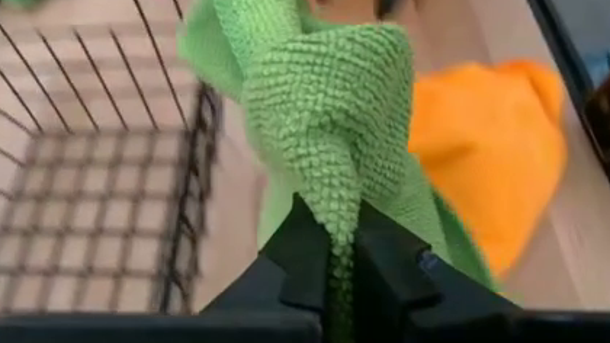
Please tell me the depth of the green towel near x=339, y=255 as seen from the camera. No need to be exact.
9cm
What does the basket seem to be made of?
It seems to be made of dark metal wire.
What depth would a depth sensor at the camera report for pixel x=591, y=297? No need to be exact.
29cm
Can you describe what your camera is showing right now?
A bunched green towel is held at the black gripper, with a dark wire basket on the left and an orange cloth lying on a pale surface to the right.
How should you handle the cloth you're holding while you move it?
Keep a steady grip on it and lift it clear so that its loose ends don't snag on anything nearby.
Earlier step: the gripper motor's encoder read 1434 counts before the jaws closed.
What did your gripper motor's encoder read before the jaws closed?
It read 1434 counts.
